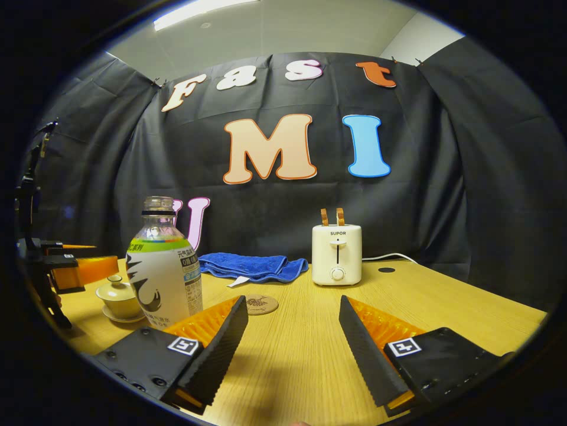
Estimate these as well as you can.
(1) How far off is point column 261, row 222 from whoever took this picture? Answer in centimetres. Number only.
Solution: 75.3
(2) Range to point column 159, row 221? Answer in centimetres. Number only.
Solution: 13.0
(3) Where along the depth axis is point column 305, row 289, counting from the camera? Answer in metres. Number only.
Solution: 0.450
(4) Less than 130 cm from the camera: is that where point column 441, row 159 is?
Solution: Yes
